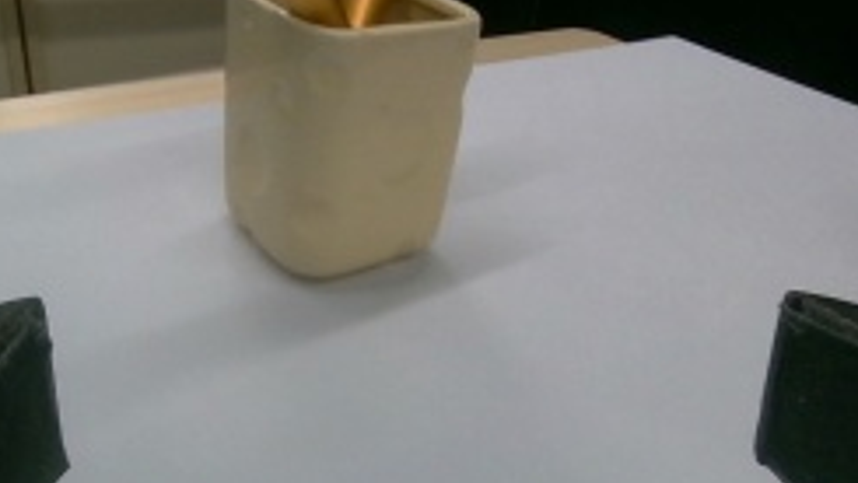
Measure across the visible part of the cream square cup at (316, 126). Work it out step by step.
Physical size ≈ 9.6 cm
Edge pixels: (226, 120), (457, 136)
Size in the image = sqrt((457 - 226)^2 + (136 - 120)^2) = 232 px
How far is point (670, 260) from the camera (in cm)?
36.9
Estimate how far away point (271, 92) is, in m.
0.29
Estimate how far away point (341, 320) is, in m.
0.30
